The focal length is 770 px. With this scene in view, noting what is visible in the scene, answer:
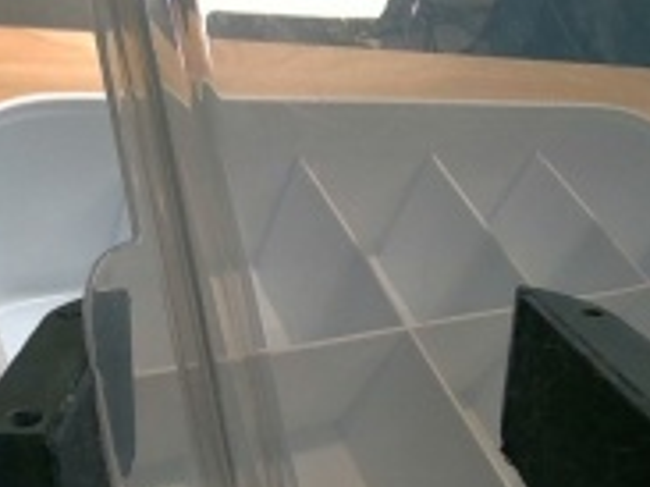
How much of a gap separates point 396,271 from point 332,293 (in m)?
0.02

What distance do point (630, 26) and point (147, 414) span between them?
151mm

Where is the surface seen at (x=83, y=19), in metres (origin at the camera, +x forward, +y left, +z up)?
(1.462, 0.462, 0.425)

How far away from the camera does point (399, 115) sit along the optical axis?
0.16 meters

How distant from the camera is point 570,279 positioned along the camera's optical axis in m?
0.17

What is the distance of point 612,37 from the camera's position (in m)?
0.18

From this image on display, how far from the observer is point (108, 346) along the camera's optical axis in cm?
8.0

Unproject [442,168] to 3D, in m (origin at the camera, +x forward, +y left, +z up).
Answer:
(0.164, -0.023, 0.015)

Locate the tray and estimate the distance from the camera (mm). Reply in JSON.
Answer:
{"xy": [19, 215], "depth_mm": 221}

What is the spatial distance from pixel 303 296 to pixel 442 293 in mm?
33

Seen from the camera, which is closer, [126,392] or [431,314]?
[126,392]

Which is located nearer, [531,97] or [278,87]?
[278,87]

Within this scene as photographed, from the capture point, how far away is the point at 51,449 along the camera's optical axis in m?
0.07

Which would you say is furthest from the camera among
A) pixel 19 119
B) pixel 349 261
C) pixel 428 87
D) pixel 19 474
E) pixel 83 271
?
pixel 83 271

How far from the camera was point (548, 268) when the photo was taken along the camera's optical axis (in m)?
0.17

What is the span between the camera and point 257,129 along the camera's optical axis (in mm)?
140

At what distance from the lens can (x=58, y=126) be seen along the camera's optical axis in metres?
0.21
